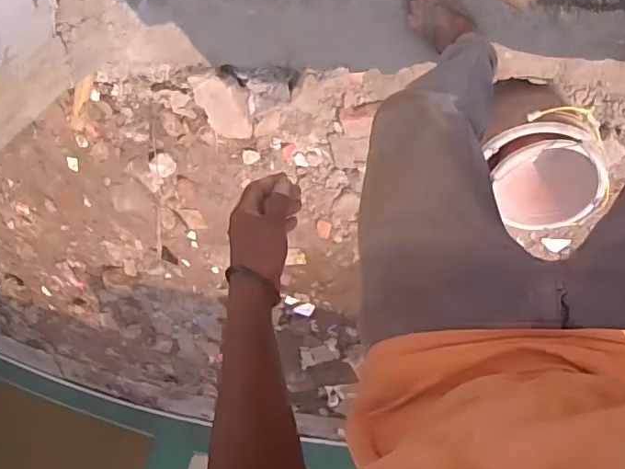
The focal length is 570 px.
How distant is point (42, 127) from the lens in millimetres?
1687

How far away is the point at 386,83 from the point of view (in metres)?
1.247

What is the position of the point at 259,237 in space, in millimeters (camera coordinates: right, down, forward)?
(-53, 5, 563)

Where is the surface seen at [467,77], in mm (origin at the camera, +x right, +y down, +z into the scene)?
(237, -241, 821)

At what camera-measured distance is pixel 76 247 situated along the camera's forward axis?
201.8 centimetres

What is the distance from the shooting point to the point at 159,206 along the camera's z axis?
1.783m

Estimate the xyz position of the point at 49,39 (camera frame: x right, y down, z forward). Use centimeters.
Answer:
(-56.6, -34.9, 102.8)

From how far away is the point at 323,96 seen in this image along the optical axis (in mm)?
1357

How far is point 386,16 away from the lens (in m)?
1.023

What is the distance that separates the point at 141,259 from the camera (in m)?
1.995

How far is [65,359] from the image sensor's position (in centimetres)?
261.5

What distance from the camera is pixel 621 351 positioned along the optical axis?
1.439 feet
